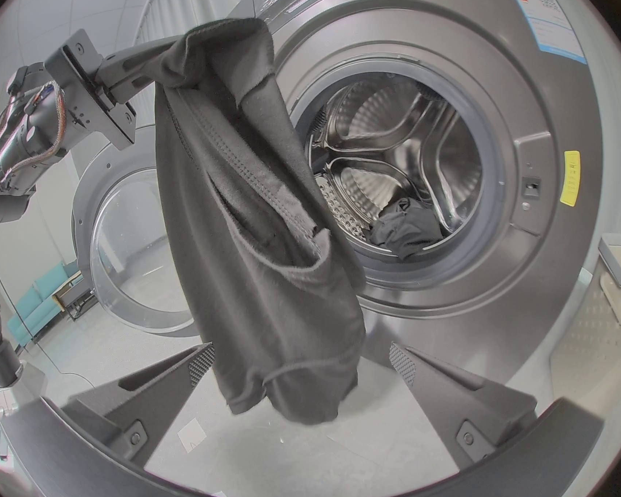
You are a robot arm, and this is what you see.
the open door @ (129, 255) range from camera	26.8 centimeters
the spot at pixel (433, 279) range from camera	24.6 centimeters
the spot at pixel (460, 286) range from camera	22.3 centimeters
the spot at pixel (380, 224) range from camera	41.7 centimeters
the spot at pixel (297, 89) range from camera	22.0 centimeters
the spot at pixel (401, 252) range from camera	32.0 centimeters
